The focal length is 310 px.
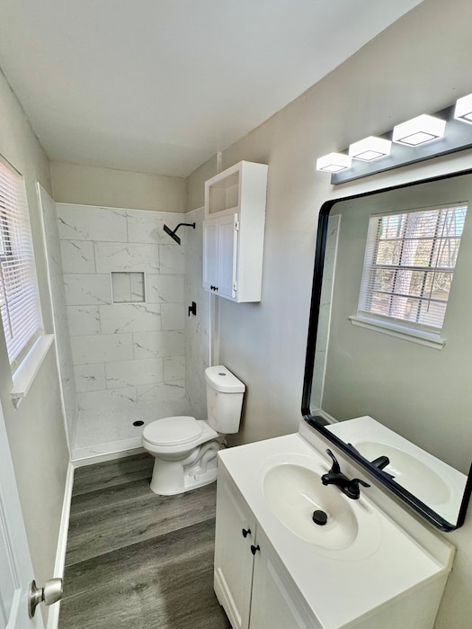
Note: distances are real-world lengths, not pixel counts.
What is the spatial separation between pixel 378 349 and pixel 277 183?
1.01 m

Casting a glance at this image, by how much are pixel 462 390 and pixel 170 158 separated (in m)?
2.43

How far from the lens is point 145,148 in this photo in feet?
7.47

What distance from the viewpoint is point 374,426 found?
1151 millimetres

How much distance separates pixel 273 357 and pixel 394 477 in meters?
0.86

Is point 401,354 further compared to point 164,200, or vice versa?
point 164,200

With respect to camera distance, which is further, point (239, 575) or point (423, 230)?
point (239, 575)

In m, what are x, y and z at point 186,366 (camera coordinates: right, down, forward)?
(-0.54, 0.59, 3.36)

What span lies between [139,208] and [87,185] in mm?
451

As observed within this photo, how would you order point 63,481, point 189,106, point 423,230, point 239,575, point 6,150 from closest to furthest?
point 423,230, point 239,575, point 6,150, point 189,106, point 63,481

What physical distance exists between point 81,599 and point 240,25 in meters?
2.48

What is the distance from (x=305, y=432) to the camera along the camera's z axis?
146 cm

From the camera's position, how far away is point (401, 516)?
98 cm

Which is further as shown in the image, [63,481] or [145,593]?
[63,481]

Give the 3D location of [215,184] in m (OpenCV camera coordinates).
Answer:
(-0.13, -0.84, 2.12)

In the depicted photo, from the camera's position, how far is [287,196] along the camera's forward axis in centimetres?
160

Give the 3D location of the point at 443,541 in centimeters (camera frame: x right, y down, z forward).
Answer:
(62, 68, 87)

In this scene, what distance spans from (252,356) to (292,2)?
1.56m

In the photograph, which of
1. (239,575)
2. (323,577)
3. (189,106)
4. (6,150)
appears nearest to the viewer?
(323,577)

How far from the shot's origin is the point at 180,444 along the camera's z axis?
2.07 meters

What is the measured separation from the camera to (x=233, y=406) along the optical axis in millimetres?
2096

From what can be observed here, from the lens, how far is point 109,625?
4.32ft

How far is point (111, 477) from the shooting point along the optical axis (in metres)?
2.31
